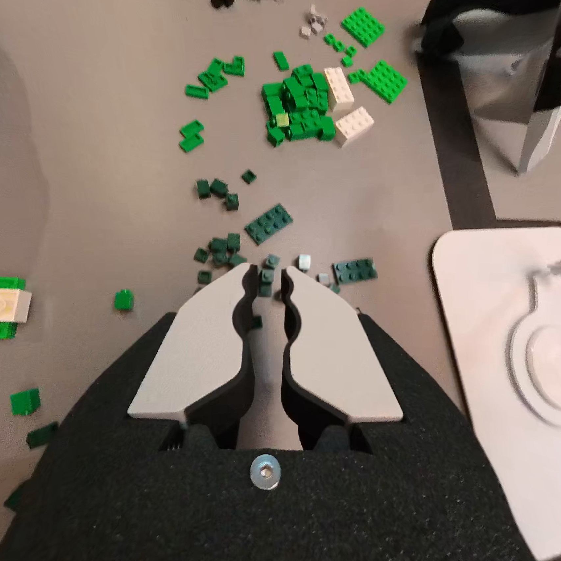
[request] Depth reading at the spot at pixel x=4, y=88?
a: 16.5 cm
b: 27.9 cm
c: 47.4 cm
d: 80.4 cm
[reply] a
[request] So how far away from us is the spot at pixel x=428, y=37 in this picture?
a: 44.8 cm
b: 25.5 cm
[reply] b
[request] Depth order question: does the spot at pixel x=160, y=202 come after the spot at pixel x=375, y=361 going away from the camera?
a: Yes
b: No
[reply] a
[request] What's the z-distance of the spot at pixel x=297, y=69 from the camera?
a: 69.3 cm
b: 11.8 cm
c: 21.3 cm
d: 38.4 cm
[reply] c
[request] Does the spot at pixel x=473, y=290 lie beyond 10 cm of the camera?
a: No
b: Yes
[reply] b
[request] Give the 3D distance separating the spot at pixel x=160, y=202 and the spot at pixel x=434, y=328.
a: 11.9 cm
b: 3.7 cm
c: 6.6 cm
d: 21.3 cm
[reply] d
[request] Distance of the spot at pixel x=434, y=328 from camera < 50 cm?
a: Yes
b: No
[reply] a
